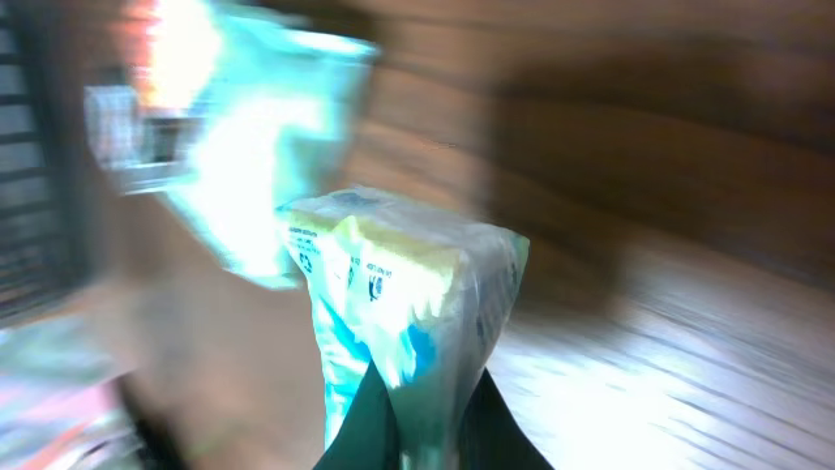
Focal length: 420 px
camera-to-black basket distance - 46.5 cm
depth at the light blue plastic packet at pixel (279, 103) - 14.1 cm
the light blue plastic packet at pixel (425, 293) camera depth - 7.2 cm
